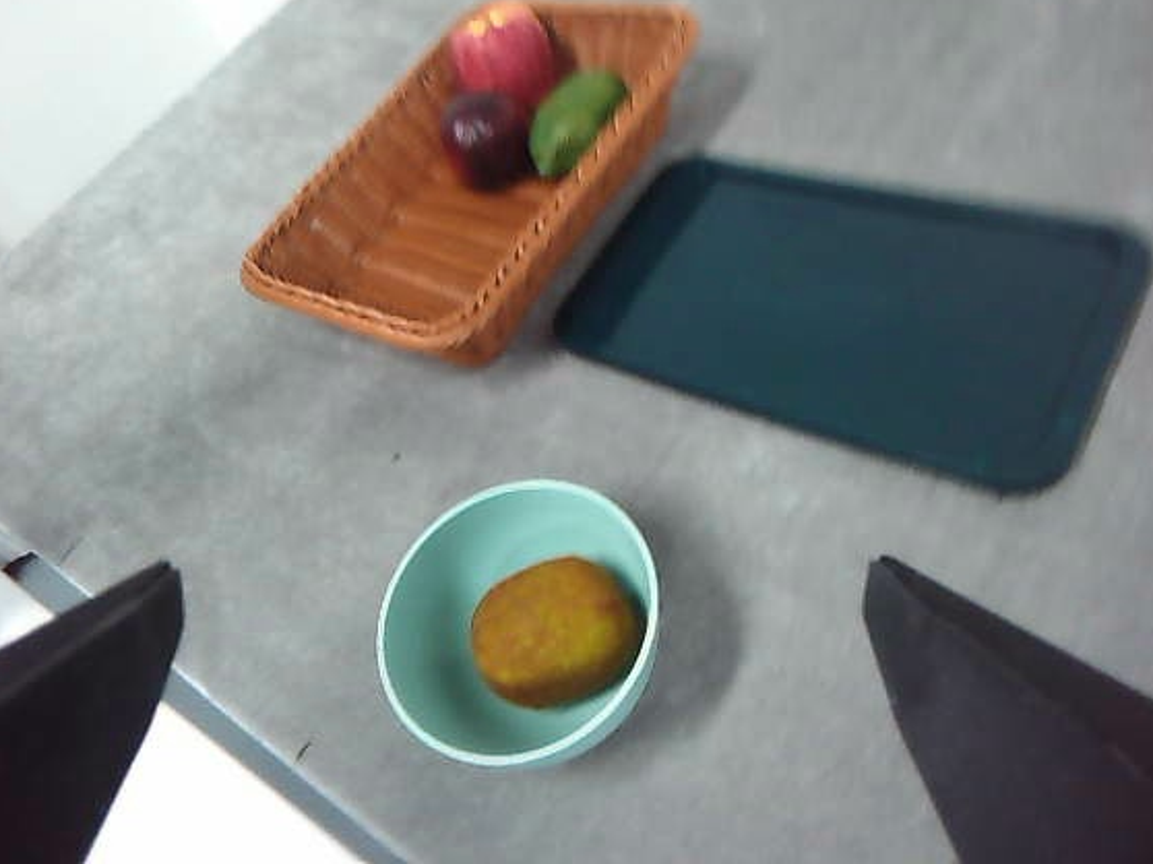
Guess the length of the flat dark teal plate. A rough figure will do. Answer: roughly 27 centimetres
ok so the brown wicker basket and the bowl, which one is further away from the camera in this shot Answer: the brown wicker basket
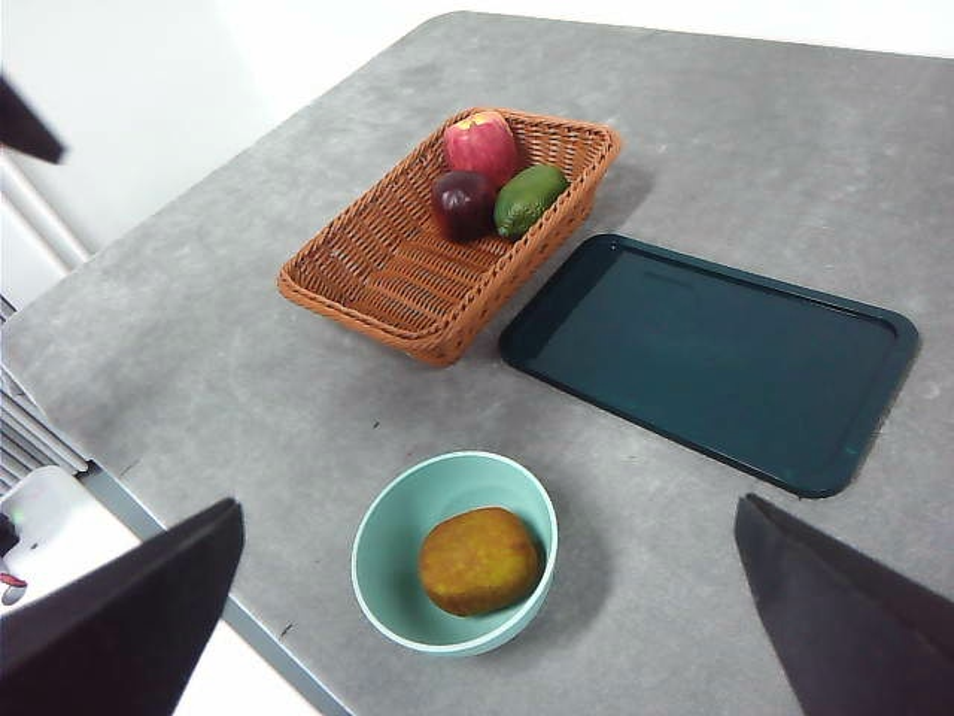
Guess the length of the dark tray. A rough figure will do. Answer: roughly 27 centimetres
